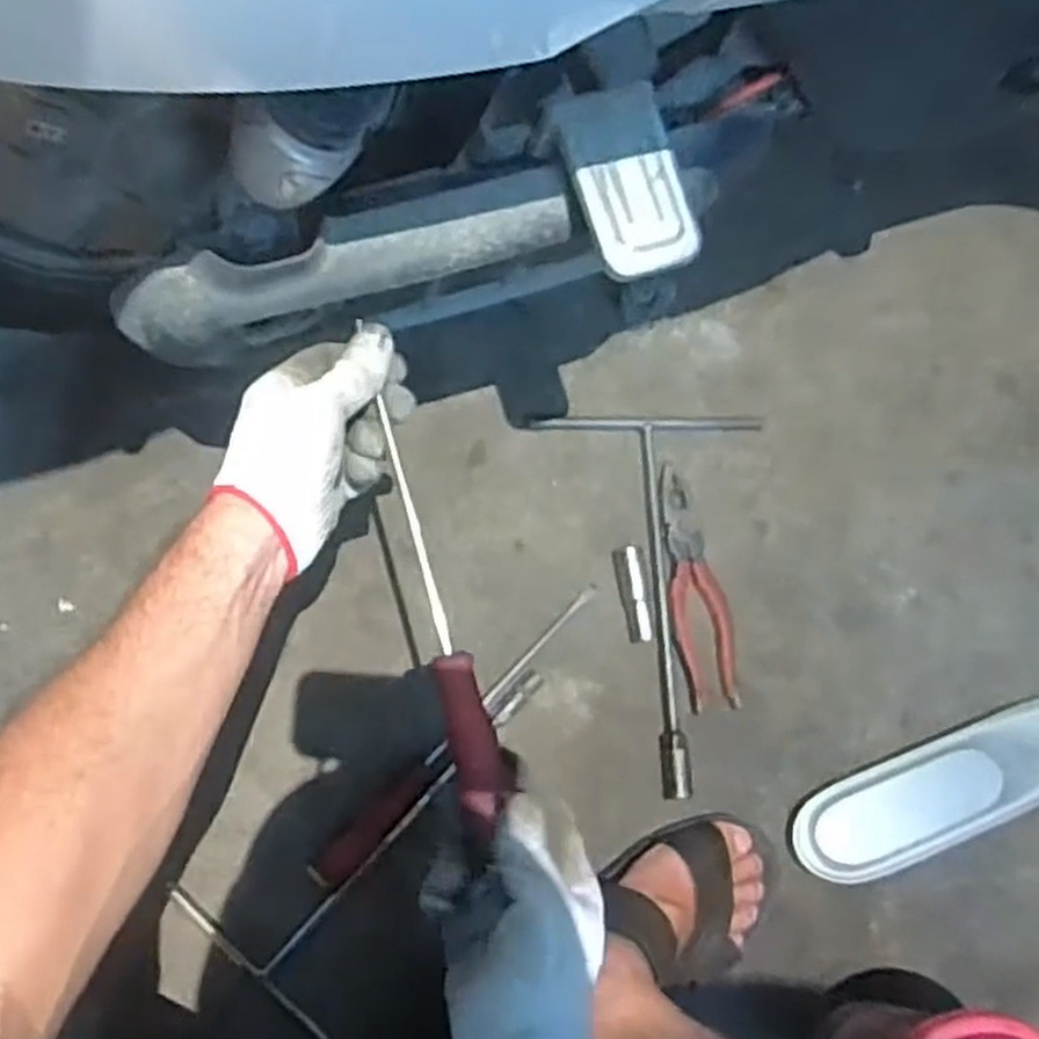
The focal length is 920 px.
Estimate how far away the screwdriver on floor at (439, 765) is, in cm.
69.1
